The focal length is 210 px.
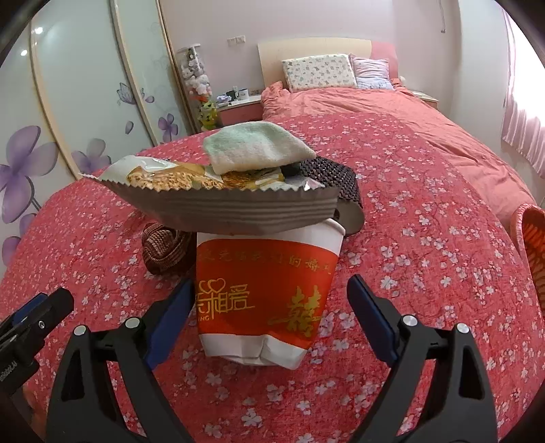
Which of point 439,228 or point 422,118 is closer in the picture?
point 439,228

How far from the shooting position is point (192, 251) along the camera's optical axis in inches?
5.54

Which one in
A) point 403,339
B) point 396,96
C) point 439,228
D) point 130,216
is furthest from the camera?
point 396,96

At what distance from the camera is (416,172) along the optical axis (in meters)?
0.217

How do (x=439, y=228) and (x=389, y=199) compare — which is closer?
(x=439, y=228)

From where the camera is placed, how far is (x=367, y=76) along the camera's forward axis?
1544mm

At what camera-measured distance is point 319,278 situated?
0.102m

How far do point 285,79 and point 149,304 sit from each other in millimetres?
2146

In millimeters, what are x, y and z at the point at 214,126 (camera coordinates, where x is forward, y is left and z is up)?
(1979, 612, 991)

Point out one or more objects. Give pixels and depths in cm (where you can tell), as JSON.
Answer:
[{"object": "orange basket", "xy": [533, 245]}, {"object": "red-and-white paper cup", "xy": [264, 289], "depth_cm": 9.7}, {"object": "snack wrapper", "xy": [218, 201]}, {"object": "red flowered bedspread", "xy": [425, 245], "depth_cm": 14.6}, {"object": "pale green cloth", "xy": [252, 148], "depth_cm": 13.2}]

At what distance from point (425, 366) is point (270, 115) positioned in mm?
1434

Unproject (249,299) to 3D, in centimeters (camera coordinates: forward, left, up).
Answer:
(9.6, 1.2, -3.7)

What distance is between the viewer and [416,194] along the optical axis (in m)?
0.190

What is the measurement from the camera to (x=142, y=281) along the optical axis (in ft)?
0.528

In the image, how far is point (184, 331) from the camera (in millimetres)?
127

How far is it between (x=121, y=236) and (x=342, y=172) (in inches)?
10.24

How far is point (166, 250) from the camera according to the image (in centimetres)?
13.7

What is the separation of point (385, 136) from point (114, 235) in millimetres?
428
